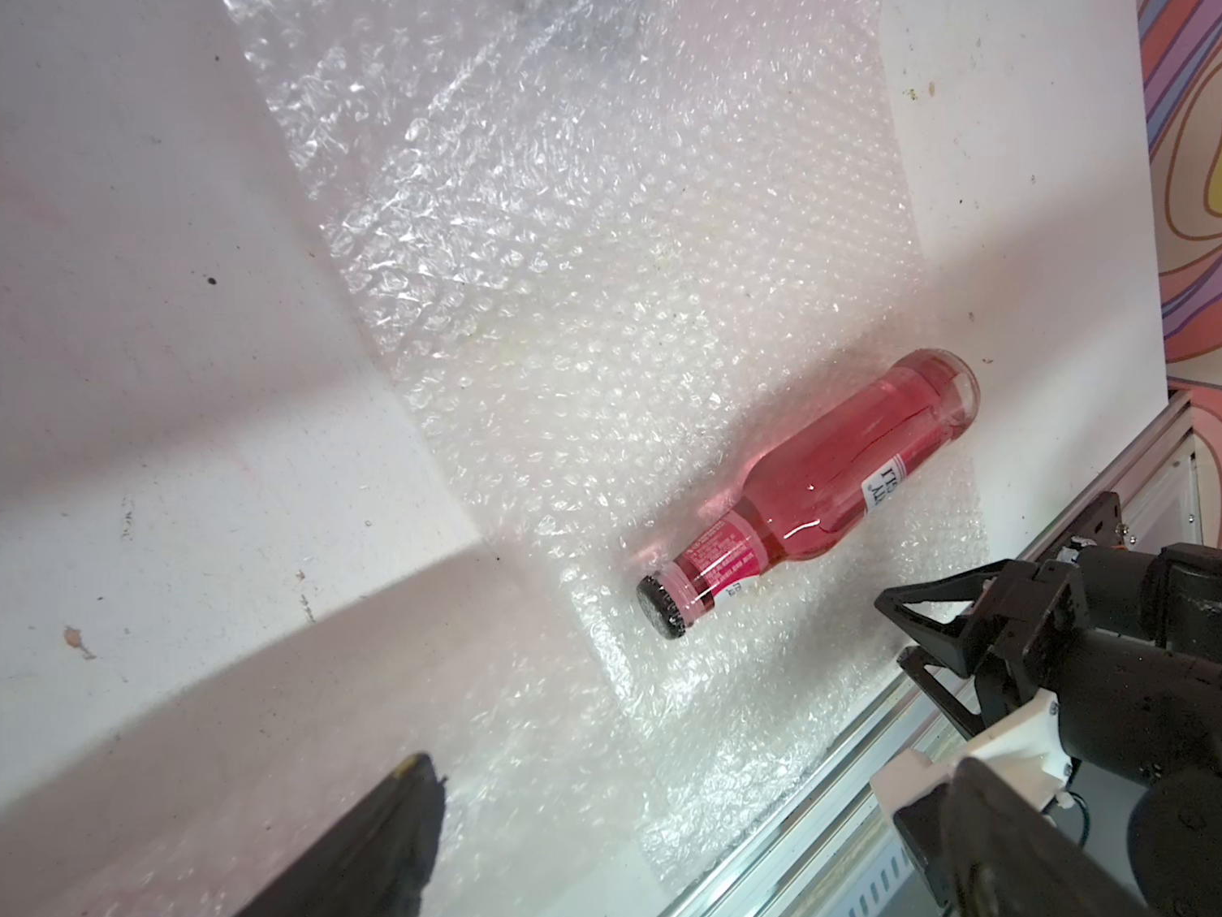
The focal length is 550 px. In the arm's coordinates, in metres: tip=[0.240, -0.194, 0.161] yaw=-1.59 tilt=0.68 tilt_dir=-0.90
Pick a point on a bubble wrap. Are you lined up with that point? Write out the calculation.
Bubble wrap: at (608, 188)
Going straight down, the gripper lands at: (489, 596)
Error right in the image ~ 0.052 m
Error up in the image ~ 0.160 m
Image right, in the arm's axes = (cos(yaw), sin(yaw)) = (cos(-1.59), sin(-1.59)) = (-0.019, -1.000)
Image up, in the arm's axes = (-sin(yaw), cos(yaw)) = (1.000, -0.019)
Move = error right * image right + error up * image up = 0.052 * (-0.019, -1.000) + 0.160 * (1.000, -0.019) = (0.159, -0.055) m
Target = tip + move = (0.240, -0.194) + (0.159, -0.055) = (0.399, -0.249) m
Length of the move = sqrt(0.159**2 + (-0.055)**2) = 0.168 m
Lined up (within 0.02 m)? 0.168 >= 0.02, so no
